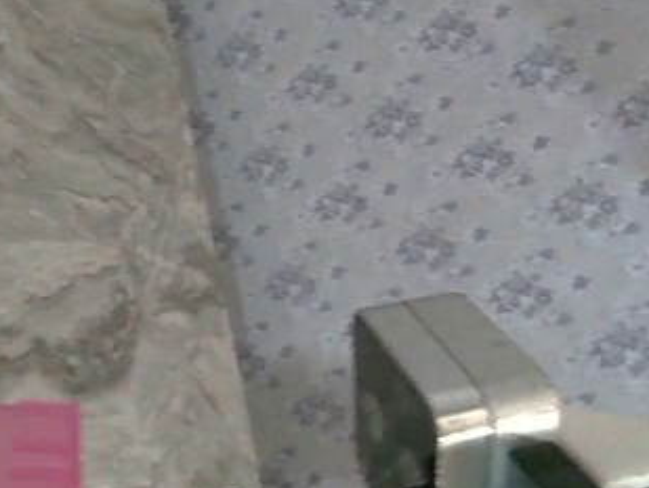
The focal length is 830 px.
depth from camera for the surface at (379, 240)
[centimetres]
73.6 centimeters.
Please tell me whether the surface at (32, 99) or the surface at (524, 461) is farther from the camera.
The surface at (32, 99).
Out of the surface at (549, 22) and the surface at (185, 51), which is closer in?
The surface at (549, 22).
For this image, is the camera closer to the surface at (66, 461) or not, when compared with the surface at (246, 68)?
Yes.
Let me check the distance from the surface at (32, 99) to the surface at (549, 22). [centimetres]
41.7 centimeters.
